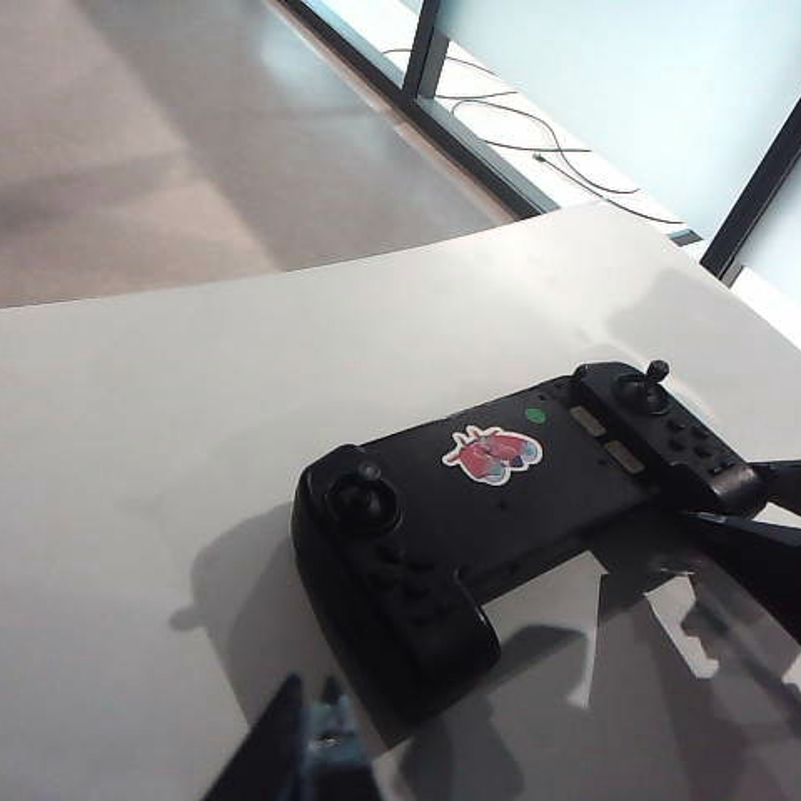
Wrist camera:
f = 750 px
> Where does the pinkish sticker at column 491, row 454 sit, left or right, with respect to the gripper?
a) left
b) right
b
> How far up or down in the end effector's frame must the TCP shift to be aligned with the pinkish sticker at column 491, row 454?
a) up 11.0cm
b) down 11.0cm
b
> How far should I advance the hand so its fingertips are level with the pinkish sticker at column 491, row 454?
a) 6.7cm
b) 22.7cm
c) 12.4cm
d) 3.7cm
b
